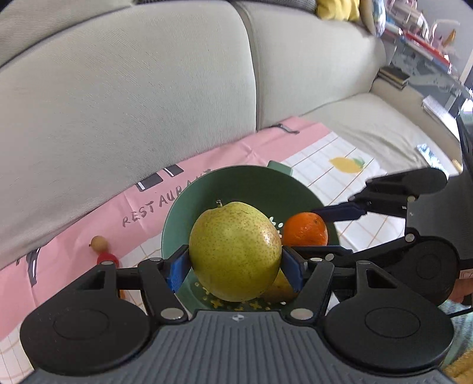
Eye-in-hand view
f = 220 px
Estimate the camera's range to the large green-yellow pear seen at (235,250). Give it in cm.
12 centimeters
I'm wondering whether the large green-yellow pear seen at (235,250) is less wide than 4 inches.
yes
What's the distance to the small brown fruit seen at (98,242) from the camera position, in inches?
10 inches
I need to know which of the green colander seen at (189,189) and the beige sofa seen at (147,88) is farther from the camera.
the beige sofa
